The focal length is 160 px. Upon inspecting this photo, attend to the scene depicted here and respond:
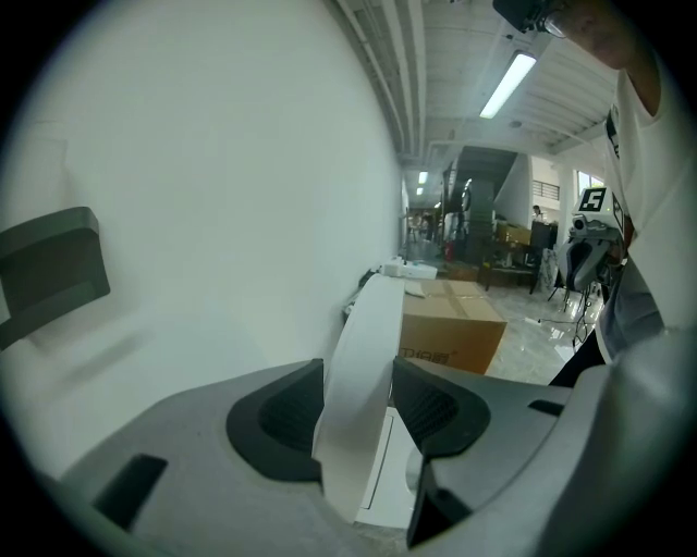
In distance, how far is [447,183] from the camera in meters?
3.821

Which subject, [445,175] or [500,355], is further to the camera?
[445,175]

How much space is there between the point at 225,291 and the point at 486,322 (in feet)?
3.063

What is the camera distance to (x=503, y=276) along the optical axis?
2492 millimetres

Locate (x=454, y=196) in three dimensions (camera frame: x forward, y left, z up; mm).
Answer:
(3512, -2522, 2099)

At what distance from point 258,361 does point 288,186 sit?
47.5 cm

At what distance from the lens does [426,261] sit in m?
3.344

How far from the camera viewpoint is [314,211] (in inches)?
21.38

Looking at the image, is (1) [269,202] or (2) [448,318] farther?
(2) [448,318]

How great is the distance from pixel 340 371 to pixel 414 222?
5.213m

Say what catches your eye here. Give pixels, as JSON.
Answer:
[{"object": "raised lid", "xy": [376, 314]}]

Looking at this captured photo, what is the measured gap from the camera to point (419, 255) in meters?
3.734

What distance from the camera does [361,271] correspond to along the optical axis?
111.1 cm

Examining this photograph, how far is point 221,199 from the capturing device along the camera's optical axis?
0.245 metres

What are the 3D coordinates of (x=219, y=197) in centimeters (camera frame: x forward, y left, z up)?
(24.0, 25.5, 15.6)

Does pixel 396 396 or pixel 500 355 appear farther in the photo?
pixel 500 355

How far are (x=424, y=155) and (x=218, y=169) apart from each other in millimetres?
3965

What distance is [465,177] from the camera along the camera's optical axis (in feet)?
9.811
